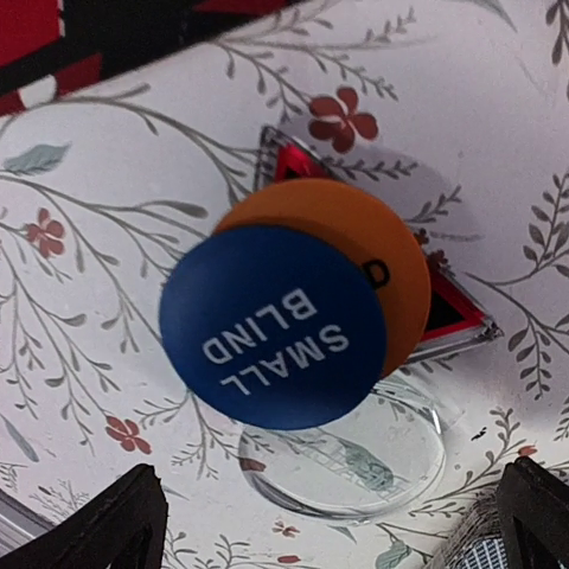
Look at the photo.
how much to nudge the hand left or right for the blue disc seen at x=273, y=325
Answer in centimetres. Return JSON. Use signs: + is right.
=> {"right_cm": -1.2}
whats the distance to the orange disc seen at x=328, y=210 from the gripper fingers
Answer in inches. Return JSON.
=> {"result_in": 2.7}
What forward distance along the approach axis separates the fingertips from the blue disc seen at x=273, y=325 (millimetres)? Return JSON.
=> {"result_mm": 6}
